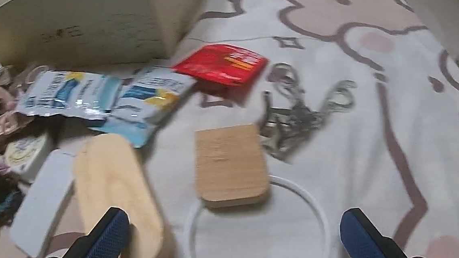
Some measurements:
If this photo were turned upside down, which would then appear higher in it: the red packet near <228, 65> or the small wooden block near <230, 160>? Answer: The small wooden block
Treated as a south-up map, would the red packet near <228, 65> lie to the south of the small wooden block near <230, 160>? Answer: Yes
